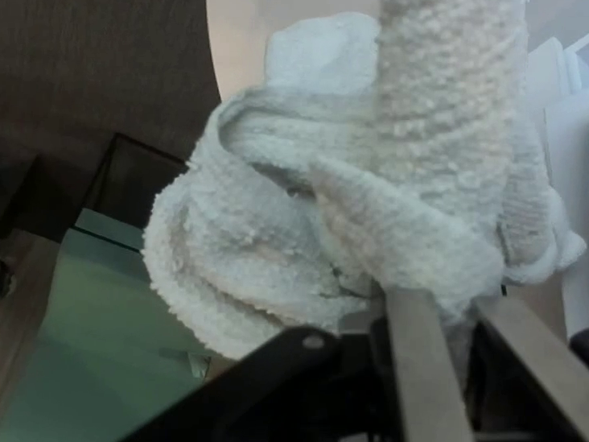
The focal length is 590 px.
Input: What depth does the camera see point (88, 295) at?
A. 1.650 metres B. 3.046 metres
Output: A
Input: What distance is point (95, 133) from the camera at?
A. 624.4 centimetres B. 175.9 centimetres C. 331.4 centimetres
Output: B
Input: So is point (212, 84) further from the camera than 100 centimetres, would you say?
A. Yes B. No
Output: A
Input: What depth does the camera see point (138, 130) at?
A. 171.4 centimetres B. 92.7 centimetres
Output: A
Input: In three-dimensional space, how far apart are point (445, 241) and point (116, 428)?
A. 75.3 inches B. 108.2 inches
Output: A
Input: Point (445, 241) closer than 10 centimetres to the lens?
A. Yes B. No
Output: B
